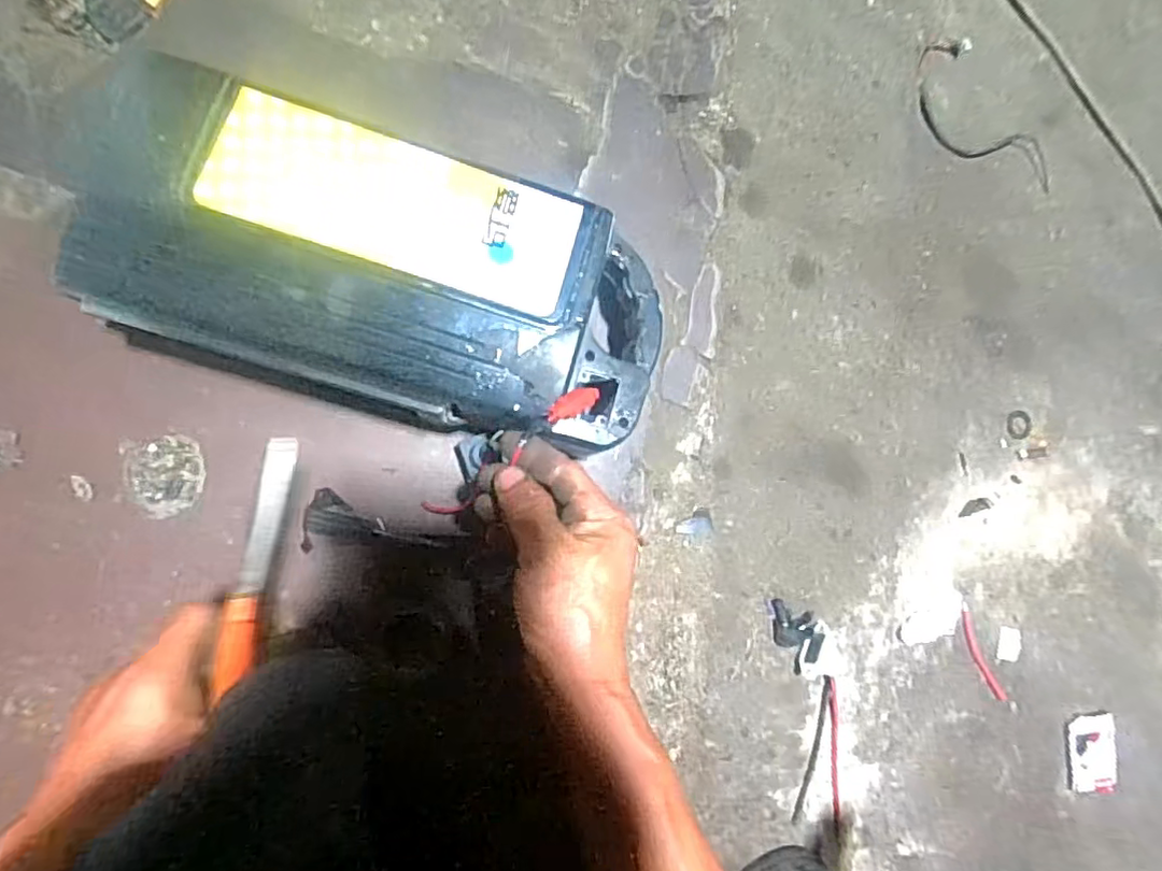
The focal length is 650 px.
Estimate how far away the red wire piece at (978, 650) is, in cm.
62.8
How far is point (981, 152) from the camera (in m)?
0.657
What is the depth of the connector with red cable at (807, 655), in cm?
54.3
